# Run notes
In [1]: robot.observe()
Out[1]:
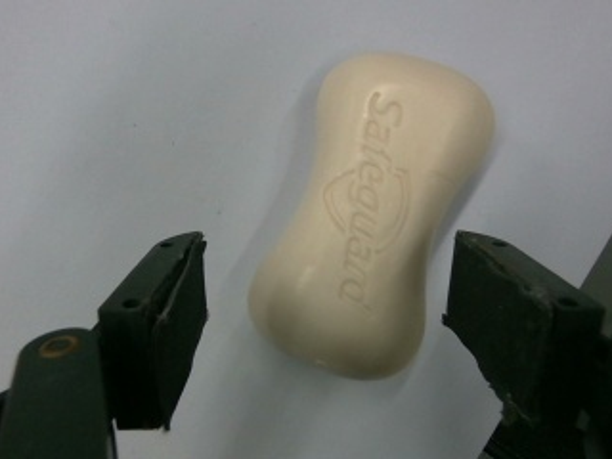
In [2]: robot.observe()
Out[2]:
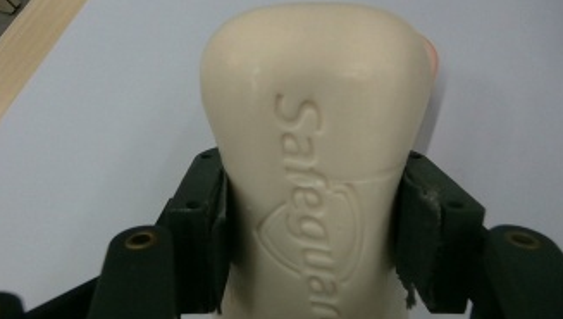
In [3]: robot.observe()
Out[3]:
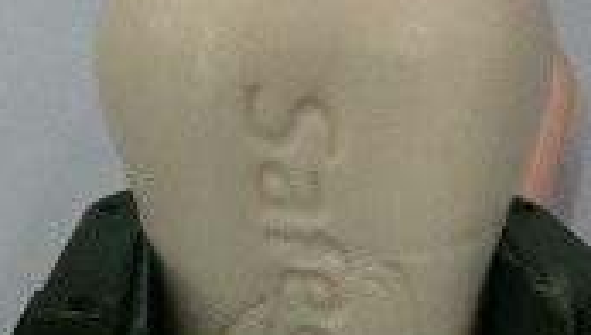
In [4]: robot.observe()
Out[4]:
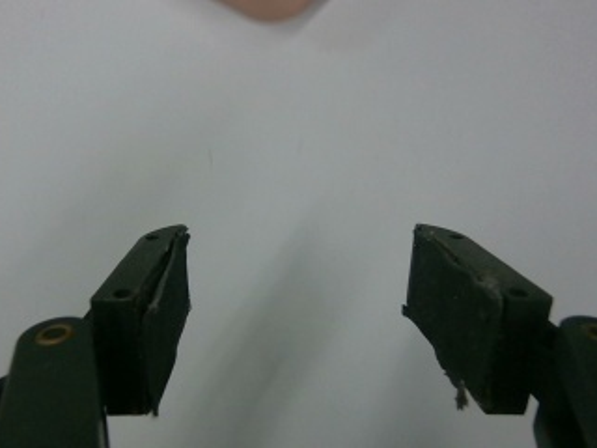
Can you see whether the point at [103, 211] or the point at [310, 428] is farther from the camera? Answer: The point at [103, 211], by depth.
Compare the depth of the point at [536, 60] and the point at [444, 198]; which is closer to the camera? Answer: That's the point at [444, 198].
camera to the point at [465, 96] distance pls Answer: 211 millimeters.
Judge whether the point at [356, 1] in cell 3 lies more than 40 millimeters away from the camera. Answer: Yes.
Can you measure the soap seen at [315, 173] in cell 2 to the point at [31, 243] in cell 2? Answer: Estimated: 229 millimeters.
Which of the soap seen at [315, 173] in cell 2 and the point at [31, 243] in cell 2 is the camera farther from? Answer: The point at [31, 243] in cell 2 is further.
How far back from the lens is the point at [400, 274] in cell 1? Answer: I'd estimate 118 millimeters.
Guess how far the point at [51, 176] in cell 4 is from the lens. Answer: 179 millimeters or so.
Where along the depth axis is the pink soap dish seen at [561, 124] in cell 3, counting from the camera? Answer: About 171 millimeters from the camera.
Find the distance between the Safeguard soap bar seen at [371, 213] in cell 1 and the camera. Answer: I'd estimate 119 millimeters.
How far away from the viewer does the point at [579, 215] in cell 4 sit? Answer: 192 millimeters or so.
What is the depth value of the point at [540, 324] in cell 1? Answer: The point at [540, 324] in cell 1 sits about 70 millimeters away.
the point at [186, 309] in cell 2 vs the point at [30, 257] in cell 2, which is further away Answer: The farther one is the point at [30, 257] in cell 2.
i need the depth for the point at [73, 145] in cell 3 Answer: Maybe 227 millimeters.
